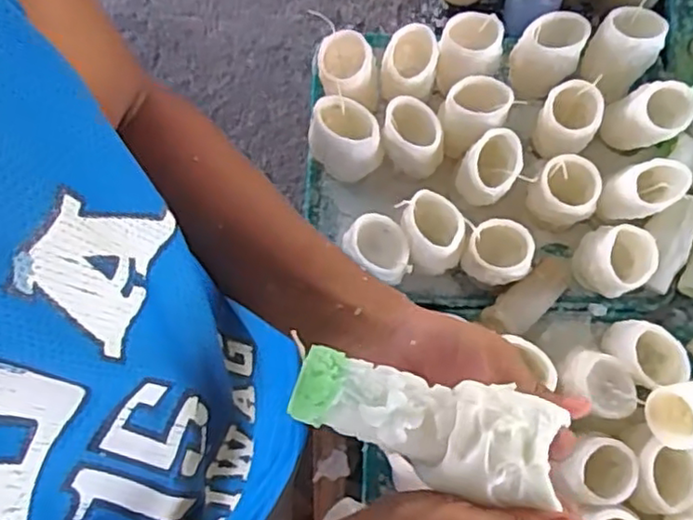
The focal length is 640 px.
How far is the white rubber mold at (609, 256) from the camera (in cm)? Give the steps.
Edges: (571, 261), (658, 261)
True span: about 9.7 cm
Apparent span = 658 - 571 = 87 px
Depth = focal length * true span / apparent span = 640 * 9.7 / 87 = 71.4 cm
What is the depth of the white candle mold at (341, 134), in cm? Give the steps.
Edges: (345, 97), (345, 183)
True span: about 9.7 cm
Apparent span = 183 - 97 = 86 px
Depth = focal length * true span / apparent span = 640 * 9.7 / 86 = 72.2 cm
